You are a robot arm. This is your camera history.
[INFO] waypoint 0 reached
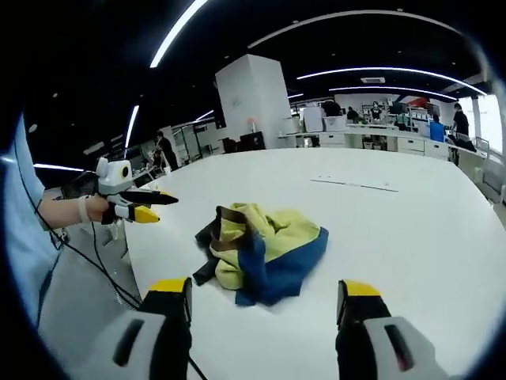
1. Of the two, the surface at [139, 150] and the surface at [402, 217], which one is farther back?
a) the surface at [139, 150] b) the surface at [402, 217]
a
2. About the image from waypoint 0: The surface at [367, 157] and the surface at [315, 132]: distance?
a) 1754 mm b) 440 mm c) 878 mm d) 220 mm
a
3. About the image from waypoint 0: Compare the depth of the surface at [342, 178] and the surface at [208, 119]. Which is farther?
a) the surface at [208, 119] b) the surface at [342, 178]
a
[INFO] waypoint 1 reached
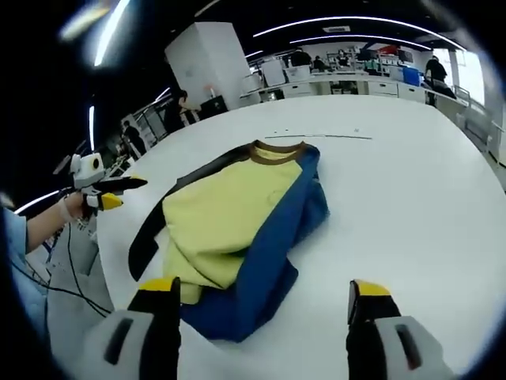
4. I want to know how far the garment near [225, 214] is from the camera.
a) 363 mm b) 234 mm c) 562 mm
b
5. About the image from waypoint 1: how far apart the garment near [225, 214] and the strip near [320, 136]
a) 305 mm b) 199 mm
a
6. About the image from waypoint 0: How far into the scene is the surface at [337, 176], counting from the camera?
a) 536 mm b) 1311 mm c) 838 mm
a
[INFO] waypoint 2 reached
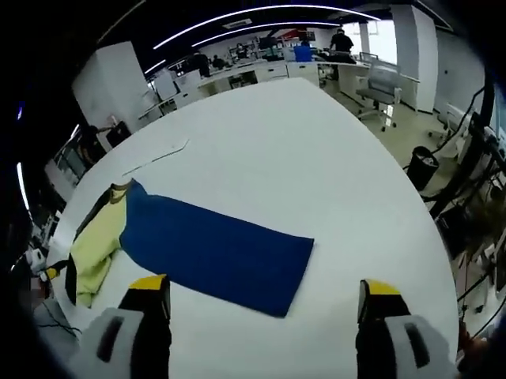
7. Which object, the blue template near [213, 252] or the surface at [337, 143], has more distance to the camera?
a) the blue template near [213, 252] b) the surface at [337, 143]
b
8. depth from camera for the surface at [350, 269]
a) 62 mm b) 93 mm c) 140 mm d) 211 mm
c
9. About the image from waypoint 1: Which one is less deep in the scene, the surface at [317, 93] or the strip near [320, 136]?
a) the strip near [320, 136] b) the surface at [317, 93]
a
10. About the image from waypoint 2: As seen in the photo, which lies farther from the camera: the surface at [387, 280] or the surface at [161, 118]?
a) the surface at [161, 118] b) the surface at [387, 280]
a
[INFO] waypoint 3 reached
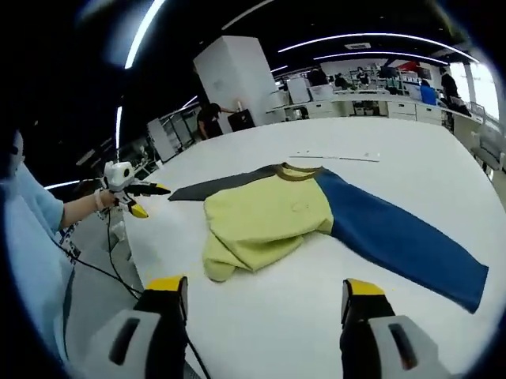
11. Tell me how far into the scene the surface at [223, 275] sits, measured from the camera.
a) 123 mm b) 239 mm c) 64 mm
b
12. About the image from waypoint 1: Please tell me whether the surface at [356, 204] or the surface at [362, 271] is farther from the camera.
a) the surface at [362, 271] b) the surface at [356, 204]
b
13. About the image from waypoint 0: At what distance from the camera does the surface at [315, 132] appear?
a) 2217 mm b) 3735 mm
a
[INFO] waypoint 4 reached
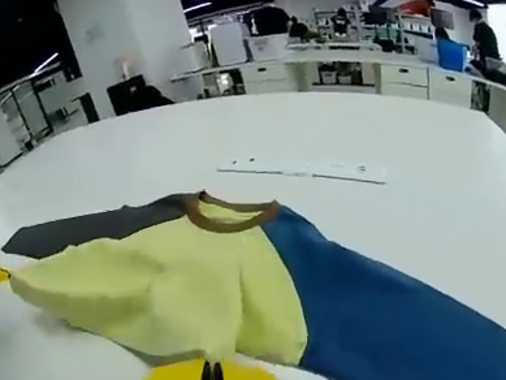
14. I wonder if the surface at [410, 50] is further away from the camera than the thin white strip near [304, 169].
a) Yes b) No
a
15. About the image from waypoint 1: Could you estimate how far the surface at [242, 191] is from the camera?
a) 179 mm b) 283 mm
b
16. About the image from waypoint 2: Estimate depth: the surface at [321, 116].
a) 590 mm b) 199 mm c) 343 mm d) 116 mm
c
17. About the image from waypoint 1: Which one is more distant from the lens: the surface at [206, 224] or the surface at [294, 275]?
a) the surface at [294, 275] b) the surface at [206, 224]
b
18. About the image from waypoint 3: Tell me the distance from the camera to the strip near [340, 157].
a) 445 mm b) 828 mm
a
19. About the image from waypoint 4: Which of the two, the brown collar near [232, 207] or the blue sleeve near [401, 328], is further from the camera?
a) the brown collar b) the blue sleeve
a
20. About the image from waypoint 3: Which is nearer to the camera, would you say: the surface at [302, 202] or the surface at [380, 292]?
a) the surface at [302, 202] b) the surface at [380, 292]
b
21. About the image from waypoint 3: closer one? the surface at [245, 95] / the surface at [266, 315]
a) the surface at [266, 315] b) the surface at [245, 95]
a
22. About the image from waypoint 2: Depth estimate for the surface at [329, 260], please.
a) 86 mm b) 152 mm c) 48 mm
b
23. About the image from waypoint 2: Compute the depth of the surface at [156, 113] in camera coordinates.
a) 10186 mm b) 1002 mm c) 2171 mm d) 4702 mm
c
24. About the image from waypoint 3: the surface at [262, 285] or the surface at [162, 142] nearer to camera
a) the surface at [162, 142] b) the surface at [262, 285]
b
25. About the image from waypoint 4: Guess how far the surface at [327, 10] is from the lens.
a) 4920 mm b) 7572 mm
a
